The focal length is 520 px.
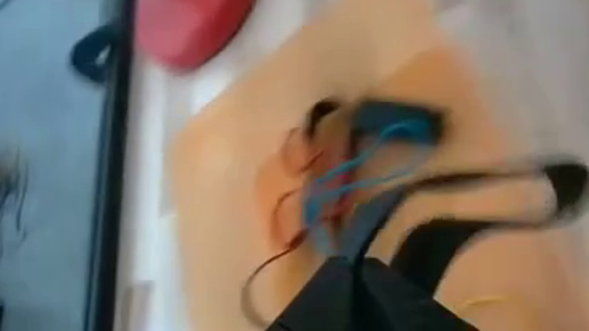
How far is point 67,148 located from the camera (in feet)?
8.097

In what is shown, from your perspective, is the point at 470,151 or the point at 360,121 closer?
the point at 470,151

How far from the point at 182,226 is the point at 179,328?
7.9cm

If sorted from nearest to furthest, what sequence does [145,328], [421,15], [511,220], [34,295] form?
[511,220] → [421,15] → [145,328] → [34,295]

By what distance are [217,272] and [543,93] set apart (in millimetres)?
242

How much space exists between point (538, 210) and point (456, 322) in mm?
194

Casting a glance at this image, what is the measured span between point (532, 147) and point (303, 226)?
139 millimetres

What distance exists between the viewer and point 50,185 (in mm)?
2483

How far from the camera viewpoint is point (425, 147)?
0.948 feet

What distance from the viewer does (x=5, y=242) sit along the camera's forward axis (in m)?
2.620

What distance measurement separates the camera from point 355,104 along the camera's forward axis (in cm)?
33.2

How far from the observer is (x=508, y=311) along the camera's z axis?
23.7 cm

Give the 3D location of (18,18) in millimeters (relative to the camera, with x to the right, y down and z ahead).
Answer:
(-1747, -929, 3333)

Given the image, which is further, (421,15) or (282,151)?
(282,151)

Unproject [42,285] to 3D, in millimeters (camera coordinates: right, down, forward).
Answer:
(-1114, 533, 2274)

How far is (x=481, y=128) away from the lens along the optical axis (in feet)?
0.899

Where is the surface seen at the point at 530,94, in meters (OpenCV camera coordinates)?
(0.122, -0.036, 0.263)

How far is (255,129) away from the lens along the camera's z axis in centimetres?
38.4

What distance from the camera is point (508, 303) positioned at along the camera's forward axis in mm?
239

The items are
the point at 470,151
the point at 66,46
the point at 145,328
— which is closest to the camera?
the point at 470,151

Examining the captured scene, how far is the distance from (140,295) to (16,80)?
3.123 m

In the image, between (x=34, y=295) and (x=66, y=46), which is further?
(x=66, y=46)

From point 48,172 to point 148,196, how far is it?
7.663ft
